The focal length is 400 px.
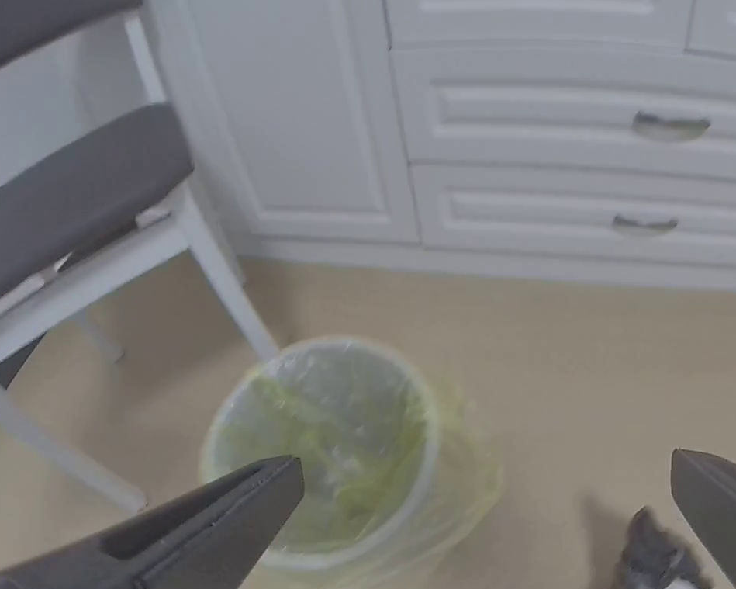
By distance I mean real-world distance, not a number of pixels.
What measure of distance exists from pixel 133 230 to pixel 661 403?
0.73m

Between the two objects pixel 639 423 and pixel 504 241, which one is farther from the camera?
pixel 504 241

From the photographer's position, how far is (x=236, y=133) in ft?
2.36

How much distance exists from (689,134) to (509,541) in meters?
0.61

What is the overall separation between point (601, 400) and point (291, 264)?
0.71 m

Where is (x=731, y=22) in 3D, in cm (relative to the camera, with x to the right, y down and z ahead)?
(42.1, -33.5, 28.7)

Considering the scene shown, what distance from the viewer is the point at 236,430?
42.1 cm

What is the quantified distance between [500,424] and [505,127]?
0.44 meters

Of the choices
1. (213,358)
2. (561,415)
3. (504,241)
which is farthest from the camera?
(213,358)

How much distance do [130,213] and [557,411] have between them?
597mm

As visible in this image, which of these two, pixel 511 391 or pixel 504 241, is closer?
pixel 511 391

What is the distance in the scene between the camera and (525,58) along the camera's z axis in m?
0.44

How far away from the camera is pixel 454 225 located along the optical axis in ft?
2.30

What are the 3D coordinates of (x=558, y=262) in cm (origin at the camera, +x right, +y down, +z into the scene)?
(34.7, -5.6, 68.2)

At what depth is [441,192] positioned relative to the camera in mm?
657

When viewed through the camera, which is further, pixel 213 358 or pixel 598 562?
pixel 213 358

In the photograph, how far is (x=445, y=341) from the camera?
699mm

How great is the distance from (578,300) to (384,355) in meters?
0.46

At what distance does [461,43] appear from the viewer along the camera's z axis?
46.2 cm

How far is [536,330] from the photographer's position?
661 millimetres

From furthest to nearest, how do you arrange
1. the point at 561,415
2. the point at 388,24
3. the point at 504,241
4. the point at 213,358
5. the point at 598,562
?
the point at 213,358, the point at 504,241, the point at 561,415, the point at 388,24, the point at 598,562

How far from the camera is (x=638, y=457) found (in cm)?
46.3

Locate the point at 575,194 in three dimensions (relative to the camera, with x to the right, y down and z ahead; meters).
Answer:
(0.321, -0.157, 0.560)
